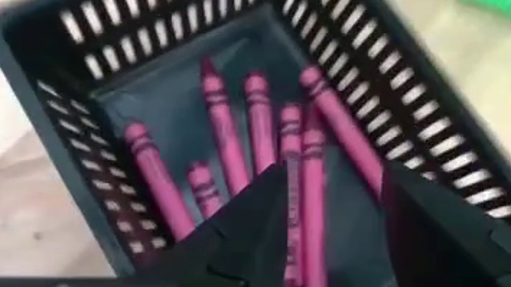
Input: How far would the fingers have to move in a straight line to touch the pink crayon at (214, 84)? [millimetres]
Output: 96
Input: Tell me whether the jaws would still fall short of the magenta crayon at (149, 162) once pushed 30 mm along their axis. (yes/no)
Output: Yes.
Input: how far left-right is the magenta crayon at (149, 162) relative to the hand
[millimetres] Positive means right.
Output: -66
